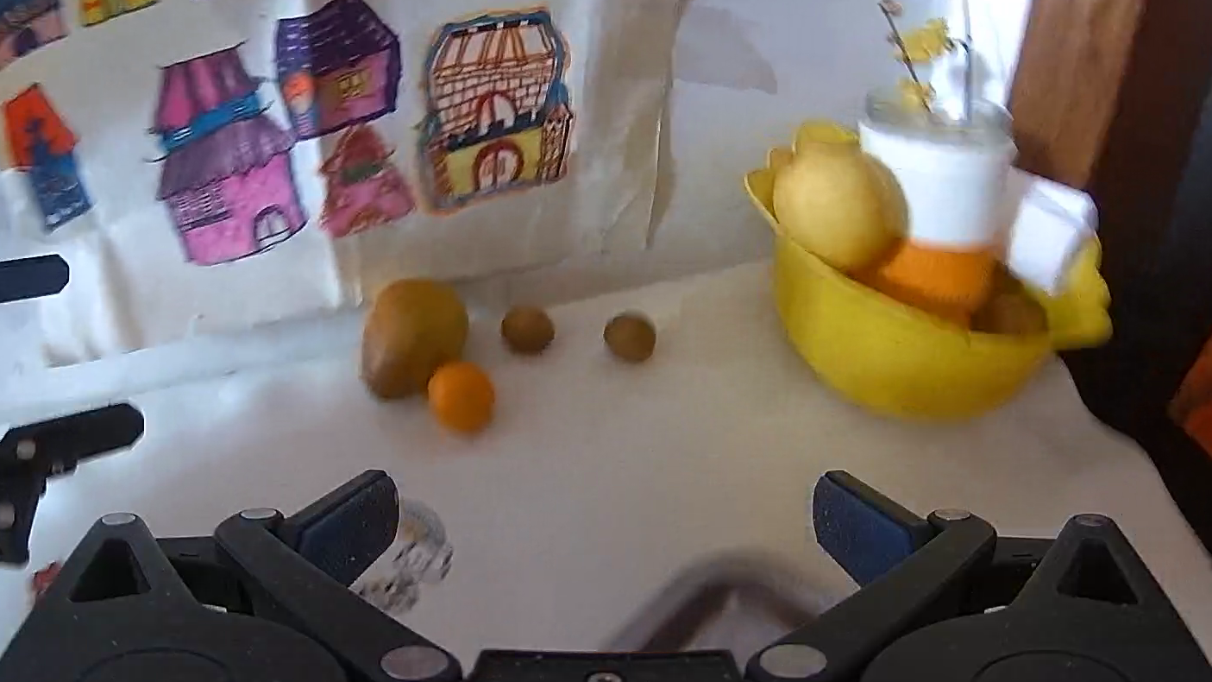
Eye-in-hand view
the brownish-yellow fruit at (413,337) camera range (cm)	31.4
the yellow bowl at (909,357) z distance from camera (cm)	27.8
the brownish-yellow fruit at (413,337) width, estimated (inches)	2.2
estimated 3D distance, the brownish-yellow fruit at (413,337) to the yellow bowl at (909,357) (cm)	24.1
